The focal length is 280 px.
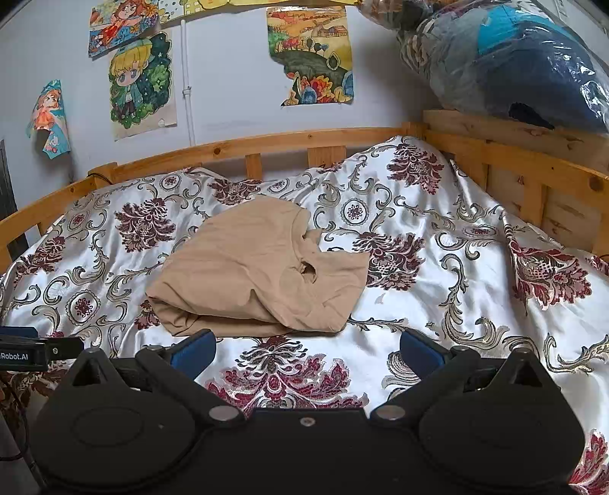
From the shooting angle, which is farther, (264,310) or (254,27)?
(254,27)

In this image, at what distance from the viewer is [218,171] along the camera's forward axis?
2.747 feet

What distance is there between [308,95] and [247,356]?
81.1cm

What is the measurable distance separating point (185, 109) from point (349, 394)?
932 mm

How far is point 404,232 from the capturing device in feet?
1.694

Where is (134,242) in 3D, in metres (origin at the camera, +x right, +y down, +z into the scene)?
(-0.400, -0.045, 0.567)

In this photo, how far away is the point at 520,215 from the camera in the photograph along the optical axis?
1.507 ft

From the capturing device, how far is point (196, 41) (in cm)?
66.9

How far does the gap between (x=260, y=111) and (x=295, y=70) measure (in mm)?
178

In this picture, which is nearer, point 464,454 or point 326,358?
point 464,454

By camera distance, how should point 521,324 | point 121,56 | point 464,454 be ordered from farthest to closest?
point 121,56, point 521,324, point 464,454

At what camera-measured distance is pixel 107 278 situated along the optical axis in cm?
46.7

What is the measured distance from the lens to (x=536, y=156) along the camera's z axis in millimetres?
371

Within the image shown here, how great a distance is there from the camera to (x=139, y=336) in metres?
0.341

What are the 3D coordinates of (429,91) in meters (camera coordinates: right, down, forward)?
(0.418, -0.589, 0.793)

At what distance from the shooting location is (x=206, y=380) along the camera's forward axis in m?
0.279

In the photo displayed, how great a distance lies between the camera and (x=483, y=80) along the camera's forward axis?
1.319 ft

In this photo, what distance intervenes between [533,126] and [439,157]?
30.3 centimetres

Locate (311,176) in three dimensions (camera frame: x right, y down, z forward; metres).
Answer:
(0.009, -0.246, 0.797)

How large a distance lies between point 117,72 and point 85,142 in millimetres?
289

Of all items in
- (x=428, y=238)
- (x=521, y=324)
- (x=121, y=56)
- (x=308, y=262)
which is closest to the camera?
(x=521, y=324)

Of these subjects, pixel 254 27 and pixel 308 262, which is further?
pixel 254 27

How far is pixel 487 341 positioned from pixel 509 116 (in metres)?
0.431
